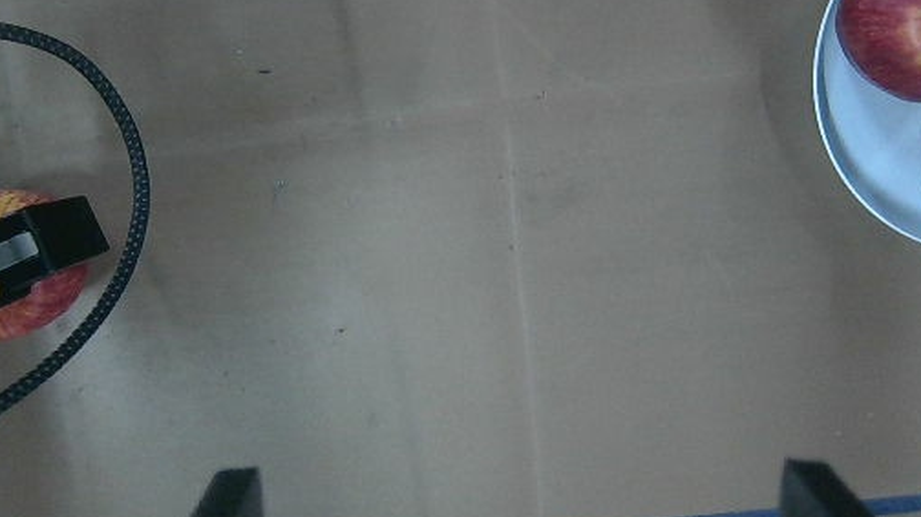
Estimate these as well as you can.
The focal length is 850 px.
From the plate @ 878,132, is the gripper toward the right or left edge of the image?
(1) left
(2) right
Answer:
(1) left
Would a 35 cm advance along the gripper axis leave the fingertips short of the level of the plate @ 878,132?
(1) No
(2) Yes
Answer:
(1) No
